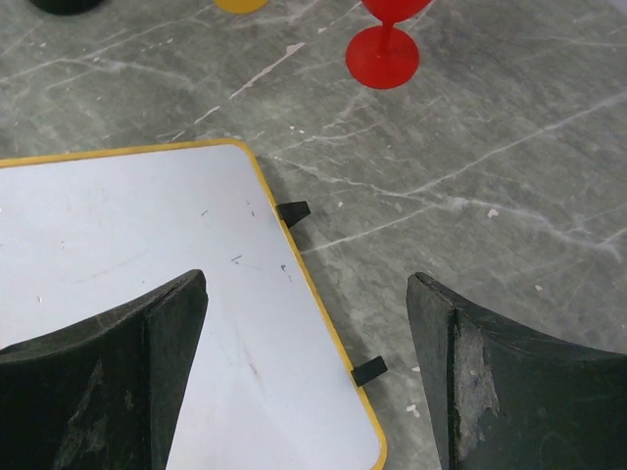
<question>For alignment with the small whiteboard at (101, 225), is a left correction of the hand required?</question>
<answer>Yes.</answer>
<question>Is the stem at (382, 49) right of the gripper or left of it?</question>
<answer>Right.</answer>
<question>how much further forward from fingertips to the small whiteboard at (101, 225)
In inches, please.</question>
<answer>3.5 inches.</answer>
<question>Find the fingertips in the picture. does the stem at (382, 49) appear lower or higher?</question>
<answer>Higher.</answer>
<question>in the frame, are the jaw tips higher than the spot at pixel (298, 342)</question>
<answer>Yes.</answer>
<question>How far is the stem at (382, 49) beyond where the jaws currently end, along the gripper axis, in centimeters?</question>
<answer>30.4 centimeters.</answer>
